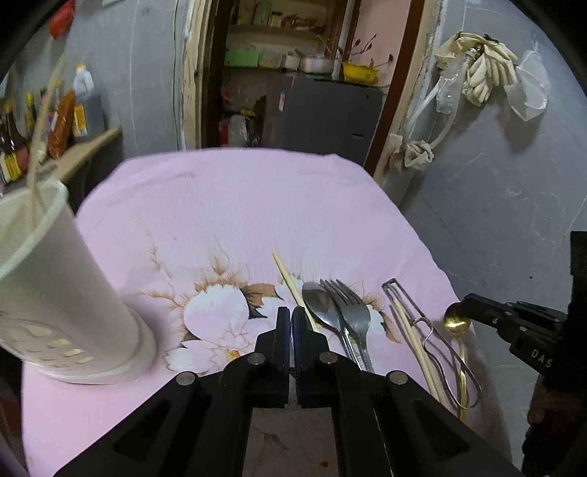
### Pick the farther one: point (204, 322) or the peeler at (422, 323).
The peeler at (422, 323).

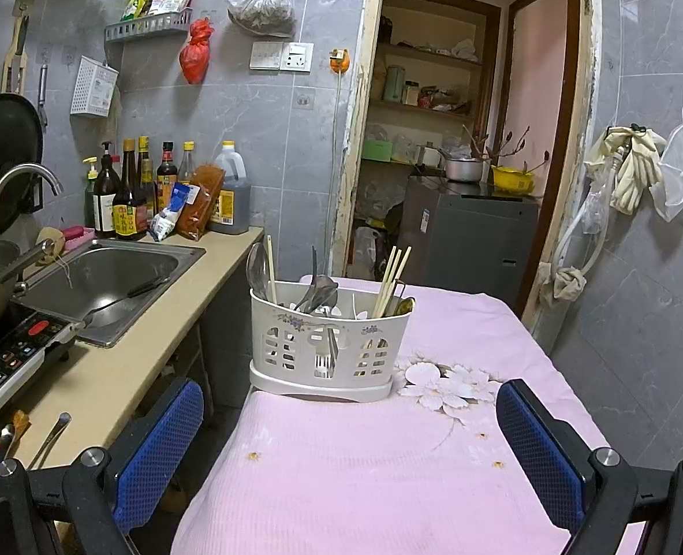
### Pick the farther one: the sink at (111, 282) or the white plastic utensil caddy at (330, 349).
The sink.

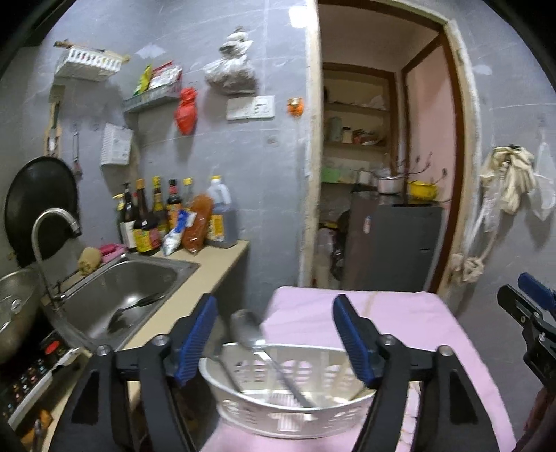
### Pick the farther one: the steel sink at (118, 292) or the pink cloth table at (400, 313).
The steel sink.

